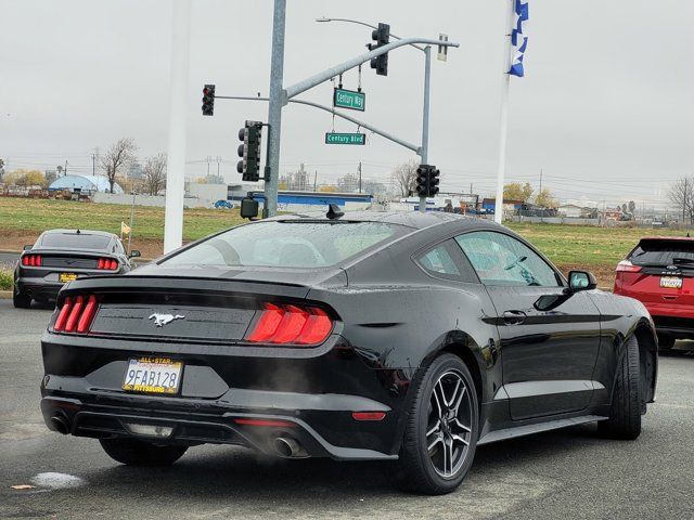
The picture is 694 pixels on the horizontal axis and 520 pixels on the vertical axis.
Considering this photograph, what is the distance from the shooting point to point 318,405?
18.2 ft

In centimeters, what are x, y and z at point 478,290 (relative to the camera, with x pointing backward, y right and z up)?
(-677, 75, -18)

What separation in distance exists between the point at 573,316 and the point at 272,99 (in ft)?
62.8

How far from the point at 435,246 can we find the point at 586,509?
1.68 metres

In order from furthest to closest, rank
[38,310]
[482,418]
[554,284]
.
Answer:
1. [38,310]
2. [554,284]
3. [482,418]

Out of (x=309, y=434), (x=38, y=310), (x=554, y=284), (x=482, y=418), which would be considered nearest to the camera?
(x=309, y=434)

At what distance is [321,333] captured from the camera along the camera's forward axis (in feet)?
18.4

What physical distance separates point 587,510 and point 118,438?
2.48 meters

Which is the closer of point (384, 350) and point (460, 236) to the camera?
point (384, 350)

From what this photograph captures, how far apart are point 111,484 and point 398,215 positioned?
2325mm

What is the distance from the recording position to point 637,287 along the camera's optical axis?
50.0ft

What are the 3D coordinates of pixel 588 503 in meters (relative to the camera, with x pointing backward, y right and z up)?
(-6.14, 1.24, -1.26)

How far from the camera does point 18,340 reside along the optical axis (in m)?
14.1

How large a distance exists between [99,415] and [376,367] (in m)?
1.38

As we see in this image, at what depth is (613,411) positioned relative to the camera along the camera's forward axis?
8.26 metres

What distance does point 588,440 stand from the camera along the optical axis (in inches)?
332

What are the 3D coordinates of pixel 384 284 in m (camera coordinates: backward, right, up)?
(-6.11, 0.19, -0.13)

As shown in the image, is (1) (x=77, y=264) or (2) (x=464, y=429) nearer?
(2) (x=464, y=429)

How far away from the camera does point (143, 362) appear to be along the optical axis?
5801 mm

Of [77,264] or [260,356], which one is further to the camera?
[77,264]

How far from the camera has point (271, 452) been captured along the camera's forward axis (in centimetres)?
557

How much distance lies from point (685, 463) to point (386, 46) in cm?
2302

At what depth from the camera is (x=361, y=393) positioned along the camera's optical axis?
5695mm
